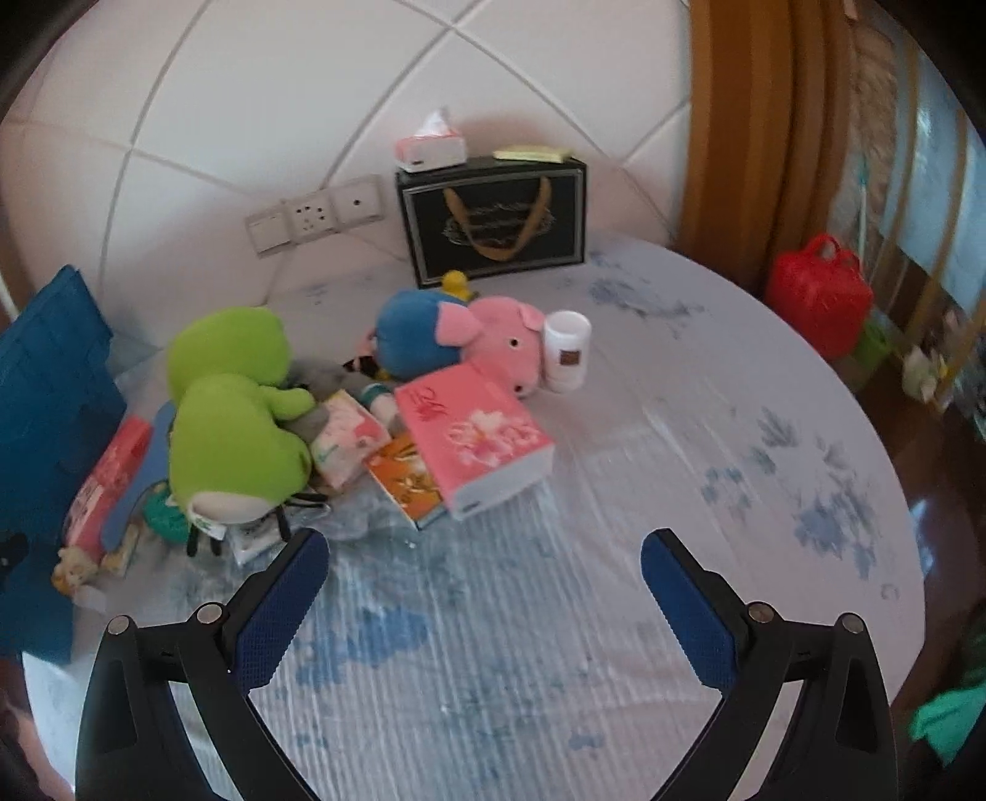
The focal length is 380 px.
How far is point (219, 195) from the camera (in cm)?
46.1
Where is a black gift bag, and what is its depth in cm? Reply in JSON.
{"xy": [484, 215], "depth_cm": 49.3}
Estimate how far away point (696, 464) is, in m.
0.324
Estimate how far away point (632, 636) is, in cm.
23.5
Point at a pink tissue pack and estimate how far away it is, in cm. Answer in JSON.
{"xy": [484, 448], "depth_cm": 27.5}
